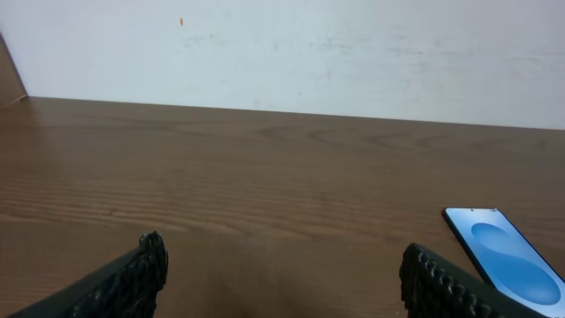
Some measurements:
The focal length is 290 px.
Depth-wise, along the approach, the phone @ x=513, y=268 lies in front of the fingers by 0.144 m.
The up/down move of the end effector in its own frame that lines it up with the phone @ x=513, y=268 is 0.158 m down.
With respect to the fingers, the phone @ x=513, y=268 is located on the right.
